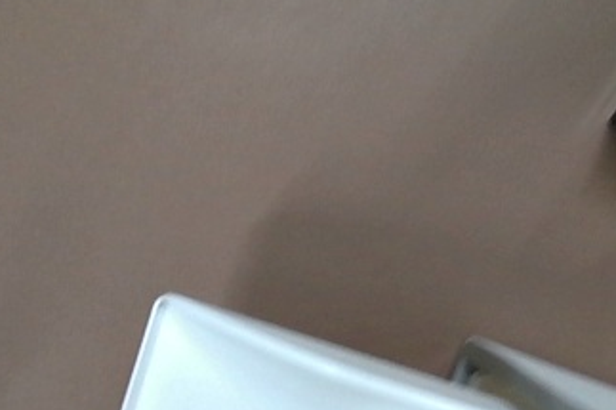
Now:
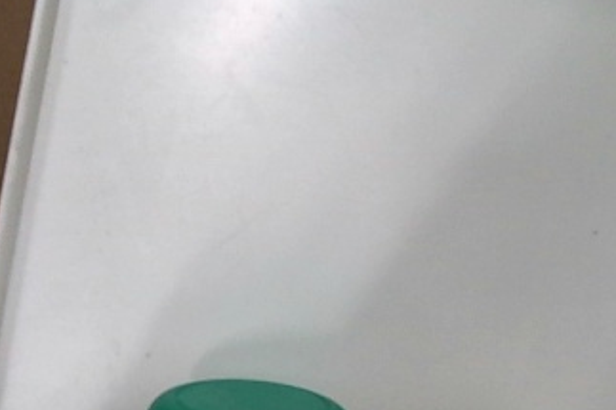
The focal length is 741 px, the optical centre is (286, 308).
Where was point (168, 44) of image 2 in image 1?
out of view
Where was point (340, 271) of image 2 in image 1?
out of view
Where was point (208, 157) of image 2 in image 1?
out of view
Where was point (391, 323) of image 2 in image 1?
out of view
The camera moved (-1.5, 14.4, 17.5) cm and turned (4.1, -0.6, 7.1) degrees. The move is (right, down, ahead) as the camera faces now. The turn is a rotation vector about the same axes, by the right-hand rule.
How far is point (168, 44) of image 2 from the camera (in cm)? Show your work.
In image 1: out of view, so can't triangulate
Depth ≈ 14.8 cm
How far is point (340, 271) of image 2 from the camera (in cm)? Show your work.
In image 1: out of view, so can't triangulate
Depth ≈ 15.4 cm
